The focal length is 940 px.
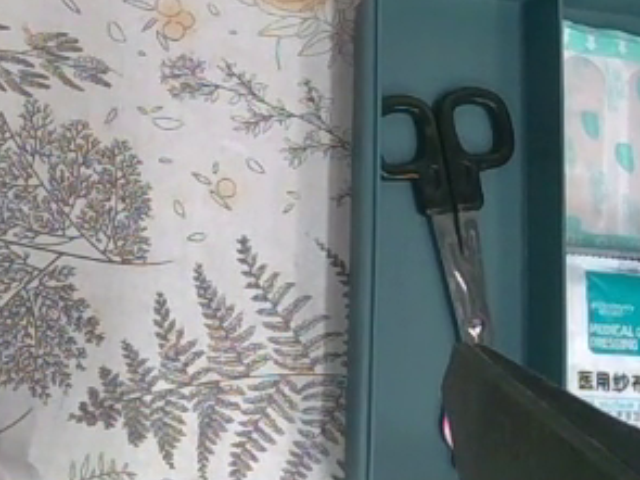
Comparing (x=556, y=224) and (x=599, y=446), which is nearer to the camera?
(x=599, y=446)

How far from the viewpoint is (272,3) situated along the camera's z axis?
360mm

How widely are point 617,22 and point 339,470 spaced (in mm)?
215

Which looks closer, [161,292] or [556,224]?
[161,292]

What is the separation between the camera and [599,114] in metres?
0.389

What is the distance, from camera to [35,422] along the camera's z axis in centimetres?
31.1

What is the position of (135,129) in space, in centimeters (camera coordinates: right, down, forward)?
(-6.8, -4.0, 33.6)

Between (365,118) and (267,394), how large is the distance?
10.5cm

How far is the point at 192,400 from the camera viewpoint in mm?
330

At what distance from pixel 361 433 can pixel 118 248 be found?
107mm

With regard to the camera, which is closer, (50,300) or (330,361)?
(50,300)

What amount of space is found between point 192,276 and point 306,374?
5.5cm

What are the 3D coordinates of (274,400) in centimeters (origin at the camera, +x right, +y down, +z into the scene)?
(-1.8, 5.8, 33.9)

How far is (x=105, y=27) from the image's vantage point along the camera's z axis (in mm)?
338

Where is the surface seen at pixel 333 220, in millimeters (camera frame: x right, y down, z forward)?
(4, -7, 356)

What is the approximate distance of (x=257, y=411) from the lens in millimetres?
337

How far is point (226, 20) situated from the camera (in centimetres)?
35.3

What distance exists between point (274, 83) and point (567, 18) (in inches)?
5.03

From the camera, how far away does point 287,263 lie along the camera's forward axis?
34.8 cm

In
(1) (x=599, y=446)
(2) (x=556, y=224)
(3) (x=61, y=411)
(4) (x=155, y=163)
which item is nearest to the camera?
(1) (x=599, y=446)

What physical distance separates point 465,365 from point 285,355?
0.201 meters

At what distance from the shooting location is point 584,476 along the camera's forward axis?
102mm

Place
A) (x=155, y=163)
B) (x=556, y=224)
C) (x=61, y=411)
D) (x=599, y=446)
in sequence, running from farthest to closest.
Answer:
(x=556, y=224)
(x=155, y=163)
(x=61, y=411)
(x=599, y=446)
